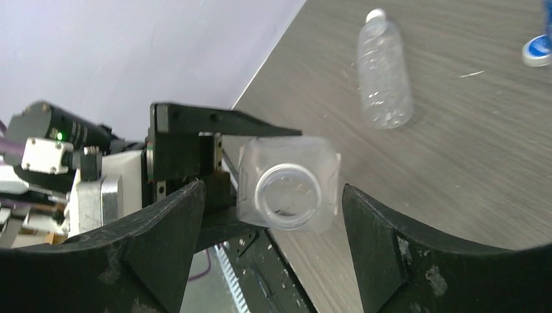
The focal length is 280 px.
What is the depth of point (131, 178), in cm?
20.6
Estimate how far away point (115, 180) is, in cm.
17.6
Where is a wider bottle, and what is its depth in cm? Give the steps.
Position in the image: (388, 102)
Edges: (358, 71), (405, 66)
Apparent size = √((405 - 358)² + (71 - 66)²) = 47 px
True size ≈ 6.2 cm
Distance from the camera = focal length · true size / apparent size = 280 · 6.2 / 47 = 36.9 cm
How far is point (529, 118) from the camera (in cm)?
30.0
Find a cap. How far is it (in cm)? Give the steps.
Position in the image: (537, 58)
Edges: (534, 38), (538, 66)
Apparent size = √((538 - 534)² + (66 - 38)²) = 28 px
True size ≈ 3.0 cm
Distance from the camera = focal length · true size / apparent size = 280 · 3.0 / 28 = 30.0 cm
